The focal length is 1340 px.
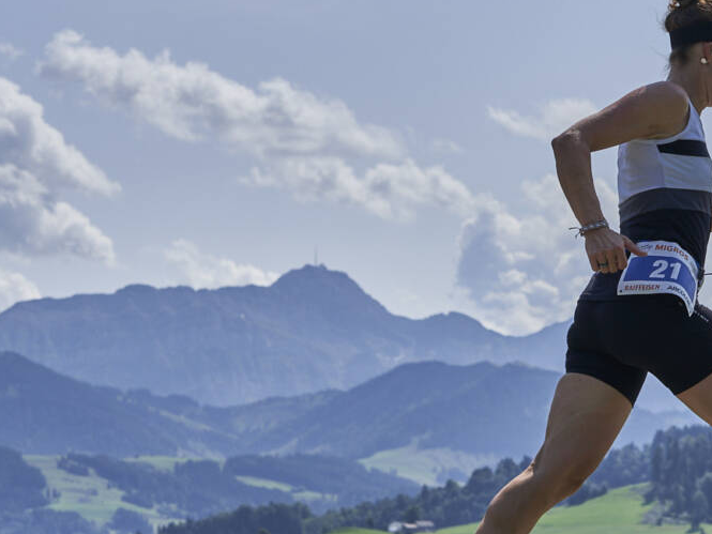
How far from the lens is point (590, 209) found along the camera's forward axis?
16.5 ft

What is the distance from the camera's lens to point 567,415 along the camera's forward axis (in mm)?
5358

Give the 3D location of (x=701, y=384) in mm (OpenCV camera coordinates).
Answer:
(1367, 465, 5221)

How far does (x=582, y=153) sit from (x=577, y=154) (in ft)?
0.08

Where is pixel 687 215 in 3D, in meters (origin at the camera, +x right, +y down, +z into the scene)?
(1.34, -0.21, 5.38)

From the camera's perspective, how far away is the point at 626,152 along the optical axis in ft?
18.1

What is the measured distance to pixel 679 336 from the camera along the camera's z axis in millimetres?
5159

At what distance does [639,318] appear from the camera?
5.17m

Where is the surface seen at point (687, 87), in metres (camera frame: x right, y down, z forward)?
(1.42, -0.76, 5.71)

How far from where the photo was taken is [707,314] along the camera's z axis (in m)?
5.33

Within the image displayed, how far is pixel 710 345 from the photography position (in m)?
5.21

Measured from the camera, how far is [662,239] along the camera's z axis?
5320mm

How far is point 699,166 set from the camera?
5476mm
